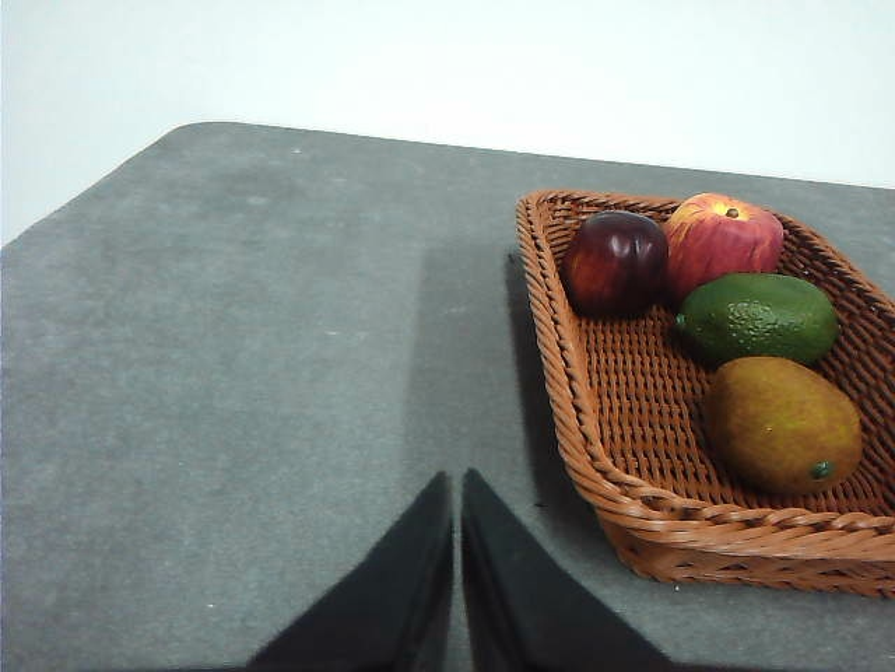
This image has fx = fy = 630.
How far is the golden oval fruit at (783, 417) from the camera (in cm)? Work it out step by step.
Actual size ~ 5.9 cm
Opposite edges: (783, 359), (783, 493)
Size in the image = 493 - 359 = 134 px
Distance = focal length * actual size / size in the image = 630 * 5.9 / 134 = 27.7 cm
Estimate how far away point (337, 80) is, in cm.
66.2
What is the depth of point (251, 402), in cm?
31.1
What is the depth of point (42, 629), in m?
0.21
